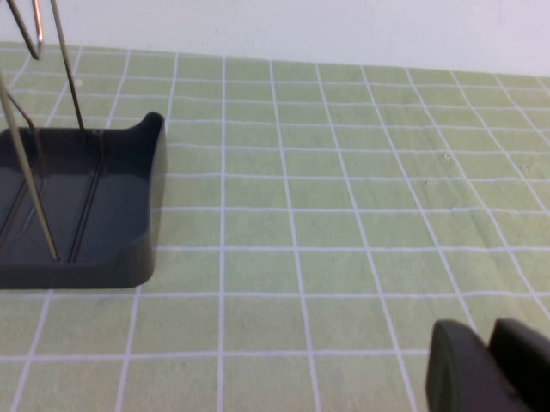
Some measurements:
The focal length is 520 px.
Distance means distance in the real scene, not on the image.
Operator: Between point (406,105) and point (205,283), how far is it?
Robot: About 31.5 centimeters.
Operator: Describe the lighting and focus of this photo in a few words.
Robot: Soft, even light; slightly soft focus
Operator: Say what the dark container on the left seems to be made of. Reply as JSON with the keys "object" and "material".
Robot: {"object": "dark container", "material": "plastic"}
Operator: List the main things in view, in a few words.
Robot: Green gridded surface, black tray, thin rods or wires, dark gripper tips
